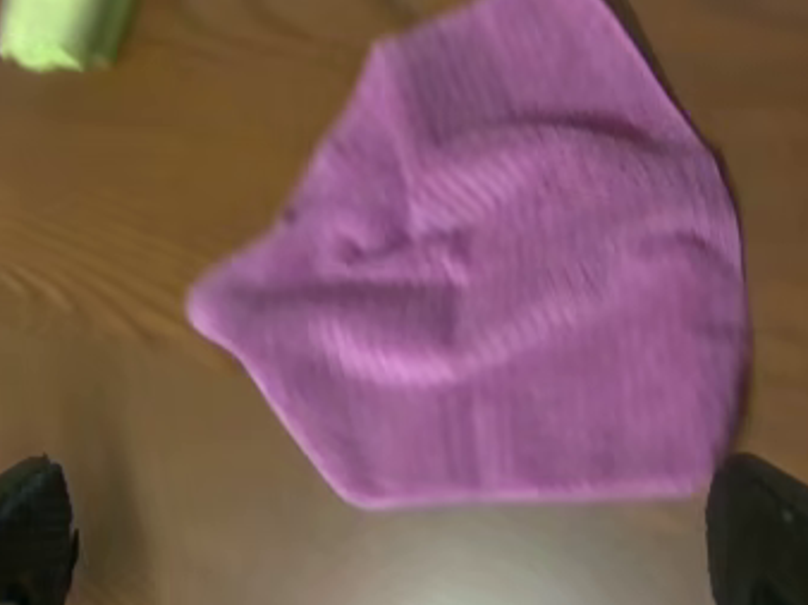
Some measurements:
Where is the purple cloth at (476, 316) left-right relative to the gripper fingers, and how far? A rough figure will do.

Right by 5 centimeters

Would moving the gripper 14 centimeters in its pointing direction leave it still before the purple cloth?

Yes

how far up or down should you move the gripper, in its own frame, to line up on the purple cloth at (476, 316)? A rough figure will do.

Down by 13 centimeters

